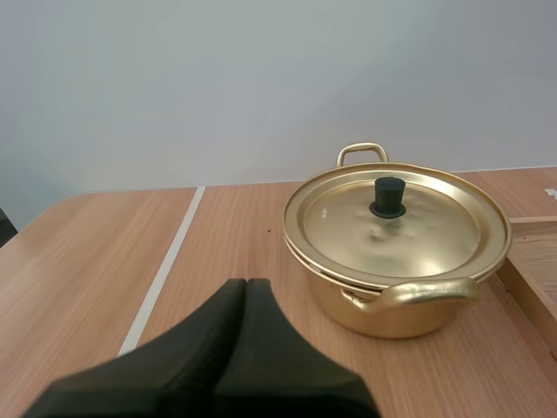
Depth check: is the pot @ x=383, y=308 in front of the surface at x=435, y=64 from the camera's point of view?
yes

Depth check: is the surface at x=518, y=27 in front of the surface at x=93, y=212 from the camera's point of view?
yes

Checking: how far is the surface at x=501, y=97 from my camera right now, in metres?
0.409 meters

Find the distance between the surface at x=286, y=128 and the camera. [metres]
0.440 meters

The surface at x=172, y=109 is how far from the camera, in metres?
0.429 meters

